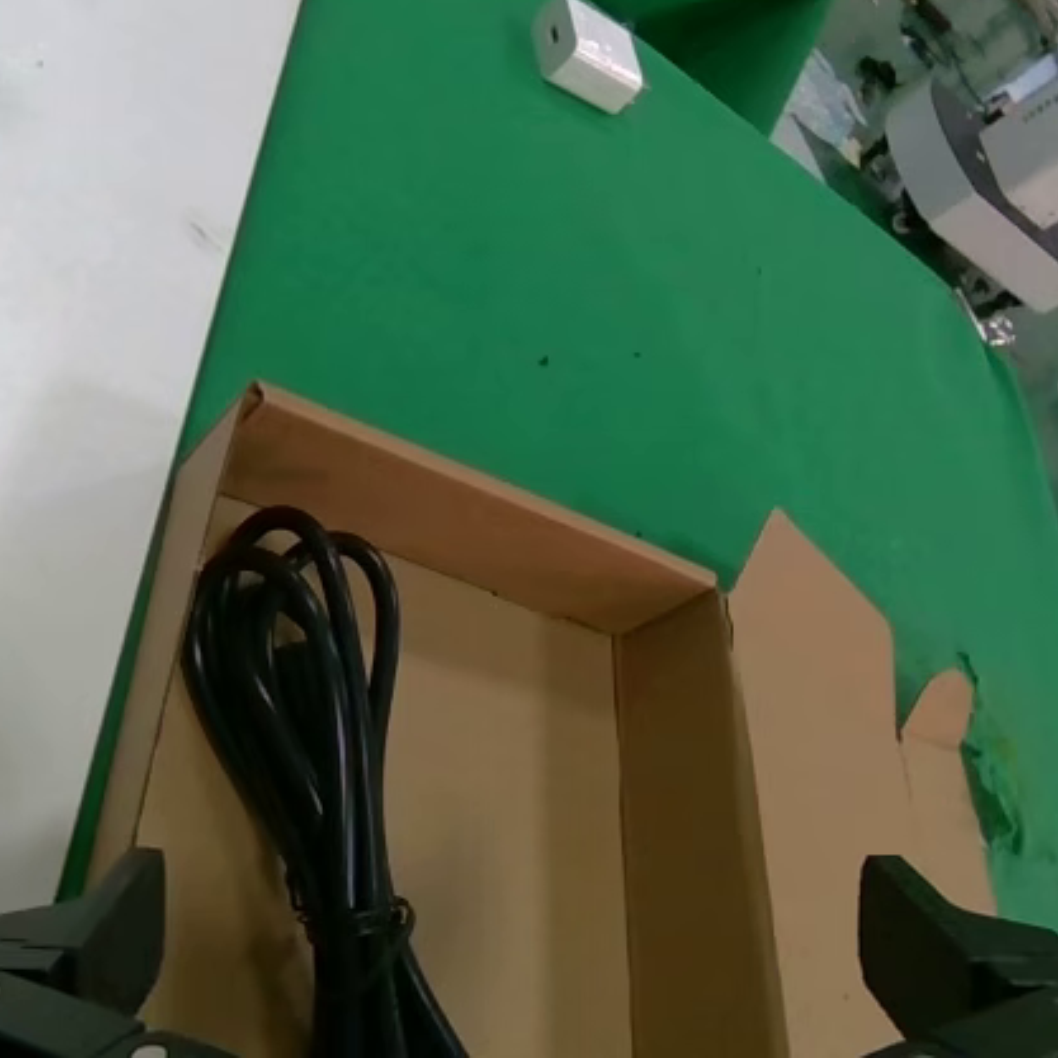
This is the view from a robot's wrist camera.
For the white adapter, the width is 6.5 cm.
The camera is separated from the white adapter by 51.5 cm.
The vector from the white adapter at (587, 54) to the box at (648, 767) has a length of 36.5 cm.
